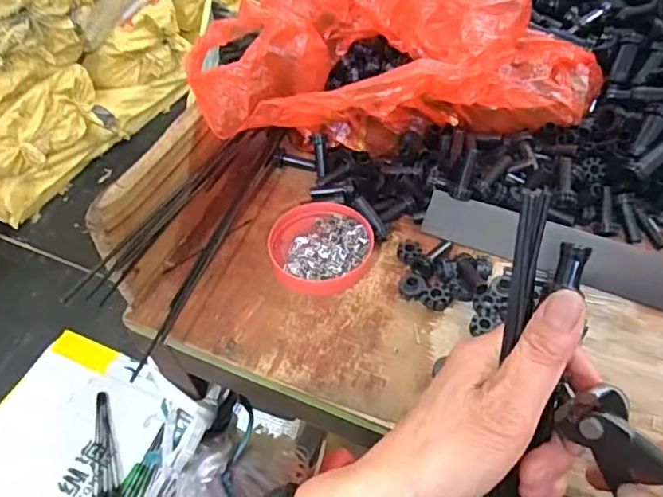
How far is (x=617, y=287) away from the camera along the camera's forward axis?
0.399m

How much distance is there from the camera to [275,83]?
0.472 m

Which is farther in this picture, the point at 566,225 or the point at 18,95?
the point at 18,95

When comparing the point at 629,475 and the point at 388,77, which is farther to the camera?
the point at 388,77

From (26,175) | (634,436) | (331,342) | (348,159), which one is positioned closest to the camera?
(634,436)

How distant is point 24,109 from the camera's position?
1378 millimetres

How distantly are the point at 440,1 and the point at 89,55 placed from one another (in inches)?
53.04

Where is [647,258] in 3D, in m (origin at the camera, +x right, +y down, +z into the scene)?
(0.222, 0.007, 0.392)

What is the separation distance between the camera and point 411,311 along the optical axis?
39.9 cm

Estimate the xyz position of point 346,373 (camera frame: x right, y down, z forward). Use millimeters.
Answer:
(10, 84, 369)

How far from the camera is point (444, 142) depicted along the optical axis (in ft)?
1.539

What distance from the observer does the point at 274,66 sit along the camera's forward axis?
466 millimetres

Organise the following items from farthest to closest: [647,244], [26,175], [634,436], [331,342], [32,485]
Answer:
[26,175], [32,485], [647,244], [331,342], [634,436]

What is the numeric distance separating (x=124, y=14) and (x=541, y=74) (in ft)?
4.716

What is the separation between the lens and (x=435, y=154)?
473 mm

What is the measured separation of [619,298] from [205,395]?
34.6 cm

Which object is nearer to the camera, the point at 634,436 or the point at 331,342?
the point at 634,436

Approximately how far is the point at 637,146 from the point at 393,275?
22.1 cm

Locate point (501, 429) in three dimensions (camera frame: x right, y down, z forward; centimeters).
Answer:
(7.0, 7.5, 22.8)

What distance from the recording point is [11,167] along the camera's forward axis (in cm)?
142.4

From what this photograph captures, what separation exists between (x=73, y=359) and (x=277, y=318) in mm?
1059

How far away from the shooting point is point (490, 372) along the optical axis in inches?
9.85

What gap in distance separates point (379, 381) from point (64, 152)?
144.8 centimetres
